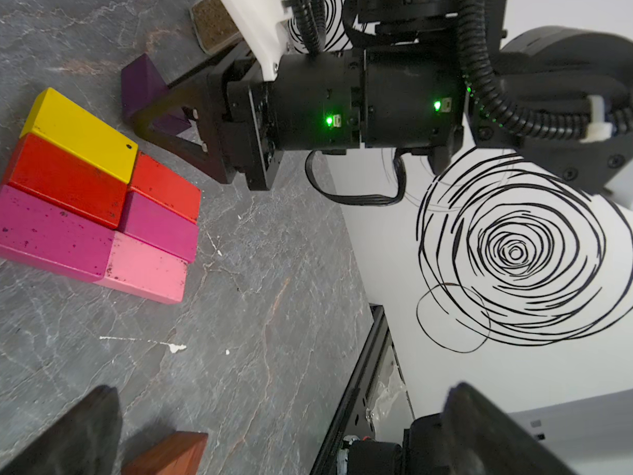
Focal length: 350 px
**What's the grasp width for the rectangle located at x=46, y=170 in centimeters? Roughly is fine. Number only.**
3

**distance camera the rectangle located at x=46, y=170
Answer in centimeters. Roughly is fine. Number only.**
19

**the depth at the pink block located at x=32, y=233 in centimeters? Roughly is fine. Number only.**
17

